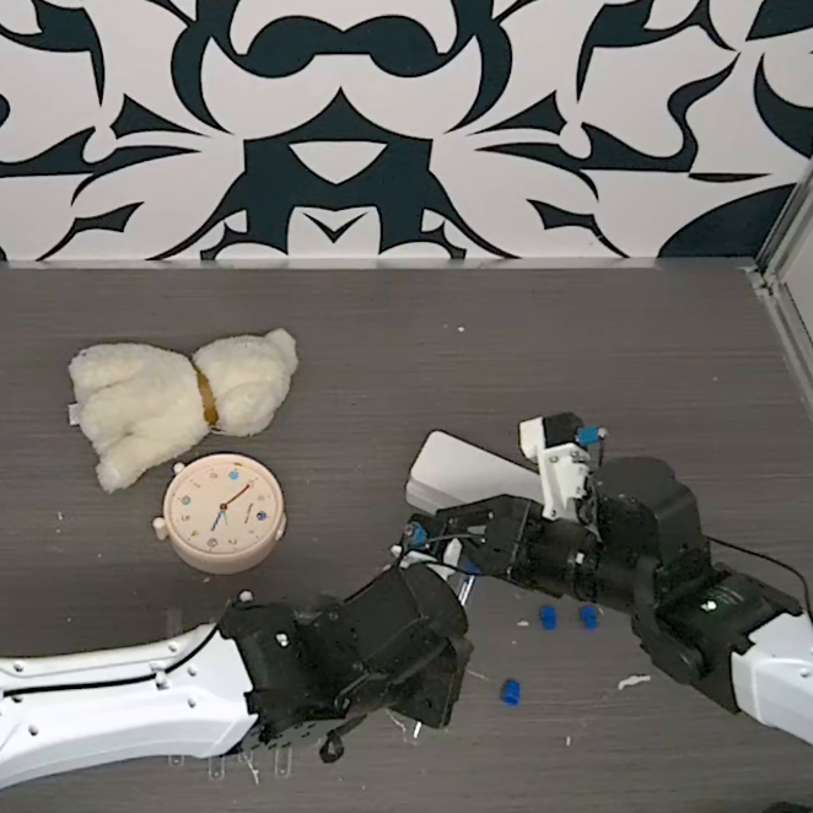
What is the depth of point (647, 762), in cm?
83.9
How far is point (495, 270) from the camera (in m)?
1.259
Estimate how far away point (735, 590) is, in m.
0.634
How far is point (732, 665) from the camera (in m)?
0.590
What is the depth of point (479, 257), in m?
1.268
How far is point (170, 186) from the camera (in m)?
1.177
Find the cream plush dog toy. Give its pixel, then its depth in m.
(136, 405), 0.964 m
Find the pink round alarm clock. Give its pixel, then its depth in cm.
(224, 511), 96.9 cm
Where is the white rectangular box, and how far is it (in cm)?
(446, 472), 98.8 cm
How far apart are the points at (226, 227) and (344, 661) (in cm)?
74.1
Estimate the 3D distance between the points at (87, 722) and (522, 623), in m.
0.563
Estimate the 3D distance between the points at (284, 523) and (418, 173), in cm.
48.0
